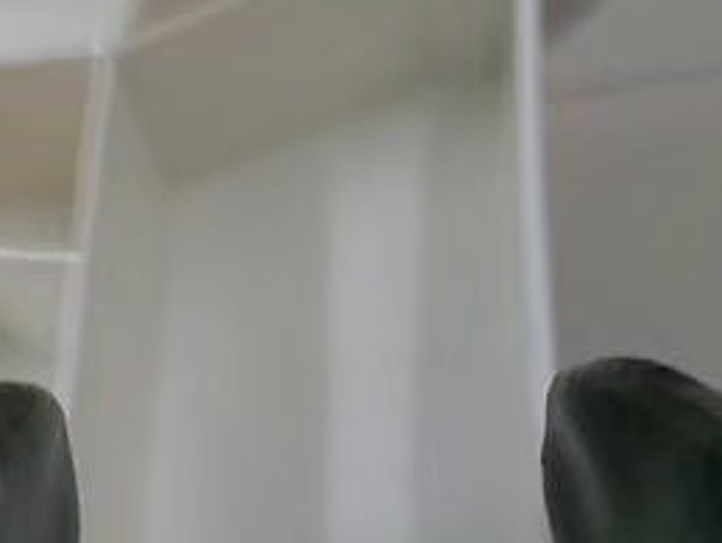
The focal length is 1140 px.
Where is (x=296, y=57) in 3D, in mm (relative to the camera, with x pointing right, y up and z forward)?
(-10, 33, 179)

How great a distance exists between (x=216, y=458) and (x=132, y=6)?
0.071 m

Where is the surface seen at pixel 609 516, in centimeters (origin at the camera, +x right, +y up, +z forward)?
(1.9, -1.9, 9.1)

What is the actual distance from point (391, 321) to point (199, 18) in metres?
0.054

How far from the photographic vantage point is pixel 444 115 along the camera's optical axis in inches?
7.38

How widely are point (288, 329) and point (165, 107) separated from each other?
0.128ft

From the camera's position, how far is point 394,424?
0.165 m

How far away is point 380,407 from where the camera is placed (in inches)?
6.56

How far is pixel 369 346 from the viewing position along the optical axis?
172mm

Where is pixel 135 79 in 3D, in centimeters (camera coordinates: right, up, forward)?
(-3.4, 2.9, 17.0)

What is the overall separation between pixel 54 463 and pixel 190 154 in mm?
94

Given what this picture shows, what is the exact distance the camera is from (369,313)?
6.86 inches

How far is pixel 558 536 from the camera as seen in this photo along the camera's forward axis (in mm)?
105

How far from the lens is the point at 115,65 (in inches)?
6.55

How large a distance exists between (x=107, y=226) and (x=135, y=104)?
0.024 meters

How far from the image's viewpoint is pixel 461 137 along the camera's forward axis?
185 millimetres

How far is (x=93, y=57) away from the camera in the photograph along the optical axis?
166 mm

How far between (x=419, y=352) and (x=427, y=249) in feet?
0.057
